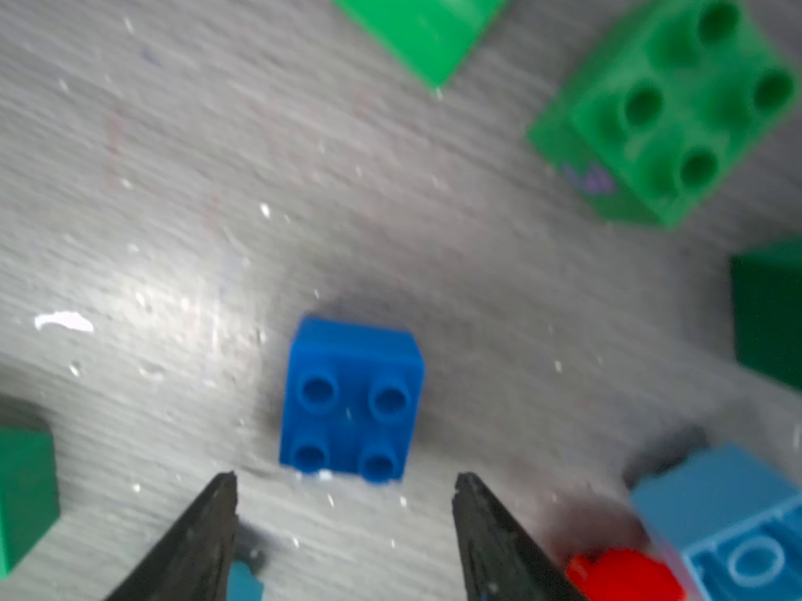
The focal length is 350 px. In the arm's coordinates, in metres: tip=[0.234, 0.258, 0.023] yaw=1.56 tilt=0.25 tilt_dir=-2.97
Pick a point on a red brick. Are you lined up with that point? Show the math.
Red brick: pixel (624, 573)
Going straight down, the gripper lands at: (357, 452)
Gap right in the image ≈ 0.081 m
Gap up in the image ≈ -0.031 m
Image right, in the arm's axes = (cos(yaw), sin(yaw)) = (cos(1.56), sin(1.56)) = (0.011, 1.000)
Image up, in the arm's axes = (-sin(yaw), cos(yaw)) = (-1.000, 0.011)
Move = gap right × image right + gap up × image up = 0.081 × (0.011, 1.000) + (-0.031) × (-1.000, 0.011) = (0.032, 0.081) m
New position = tip + move = (0.234, 0.258) + (0.032, 0.081) = (0.266, 0.339) m
Length of the move = √(0.032² + 0.081²) = 0.087 m
Lined up (within 0.02 m)? 0.087 ≥ 0.02, so no
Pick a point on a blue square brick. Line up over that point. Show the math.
Blue square brick: pixel (353, 402)
Going straight down, the gripper lands at: (357, 452)
Gap right in the image ≈ 0.000 m
Gap up in the image ≈ 0.028 m
Image right, in the arm's axes = (cos(yaw), sin(yaw)) = (cos(1.56), sin(1.56)) = (0.011, 1.000)
Image up, in the arm's axes = (-sin(yaw), cos(yaw)) = (-1.000, 0.011)
Move = gap right × image right + gap up × image up = 0.000 × (0.011, 1.000) + 0.028 × (-1.000, 0.011) = (-0.028, 0.000) m
New position = tip + move = (0.234, 0.258) + (-0.028, 0.000) = (0.206, 0.258) m
Length of the move = √((-0.028)² + 0.000²) = 0.028 m
Lined up before the move (within 0.02 m)? 0.028 ≥ 0.02, so no
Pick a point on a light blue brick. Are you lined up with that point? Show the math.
Light blue brick: pixel (745, 528)
Going straight down, the gripper lands at: (357, 452)
Gap right in the image ≈ 0.096 m
Gap up in the image ≈ -0.002 m
Image right, in the arm's axes = (cos(yaw), sin(yaw)) = (cos(1.56), sin(1.56)) = (0.011, 1.000)
Image up, in the arm's axes = (-sin(yaw), cos(yaw)) = (-1.000, 0.011)
Move = gap right × image right + gap up × image up = 0.096 × (0.011, 1.000) + (-0.002) × (-1.000, 0.011) = (0.003, 0.096) m
New position = tip + move = (0.234, 0.258) + (0.003, 0.096) = (0.237, 0.354) m
Length of the move = √(0.003² + 0.096²) = 0.096 m
Lined up (within 0.02 m)? 0.096 ≥ 0.02, so no
